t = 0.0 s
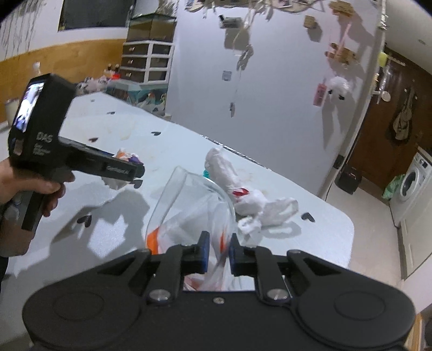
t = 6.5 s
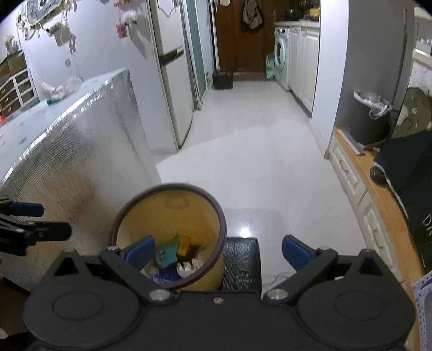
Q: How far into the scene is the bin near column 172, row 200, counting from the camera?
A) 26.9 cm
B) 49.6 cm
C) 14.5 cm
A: B
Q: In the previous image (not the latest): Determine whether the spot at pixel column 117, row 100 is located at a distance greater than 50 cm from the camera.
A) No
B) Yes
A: B
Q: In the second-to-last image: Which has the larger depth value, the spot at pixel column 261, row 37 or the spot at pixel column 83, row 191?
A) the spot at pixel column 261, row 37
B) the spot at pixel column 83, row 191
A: A
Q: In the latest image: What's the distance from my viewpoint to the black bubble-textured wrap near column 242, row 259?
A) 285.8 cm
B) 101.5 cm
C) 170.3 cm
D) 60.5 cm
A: D
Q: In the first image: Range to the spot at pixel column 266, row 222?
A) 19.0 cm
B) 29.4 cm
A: B
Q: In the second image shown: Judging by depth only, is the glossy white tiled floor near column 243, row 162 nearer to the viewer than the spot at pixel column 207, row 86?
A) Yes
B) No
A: A
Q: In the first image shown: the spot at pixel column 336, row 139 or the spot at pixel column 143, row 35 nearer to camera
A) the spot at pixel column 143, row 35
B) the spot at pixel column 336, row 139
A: B
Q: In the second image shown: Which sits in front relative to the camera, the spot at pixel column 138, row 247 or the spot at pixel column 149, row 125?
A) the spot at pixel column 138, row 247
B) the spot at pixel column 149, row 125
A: A
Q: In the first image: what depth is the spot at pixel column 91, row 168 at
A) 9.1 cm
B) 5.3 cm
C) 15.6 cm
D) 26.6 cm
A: C
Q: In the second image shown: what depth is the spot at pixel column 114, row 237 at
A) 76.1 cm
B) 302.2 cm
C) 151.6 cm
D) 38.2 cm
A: D
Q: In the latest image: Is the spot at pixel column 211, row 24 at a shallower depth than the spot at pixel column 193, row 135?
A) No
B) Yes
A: A
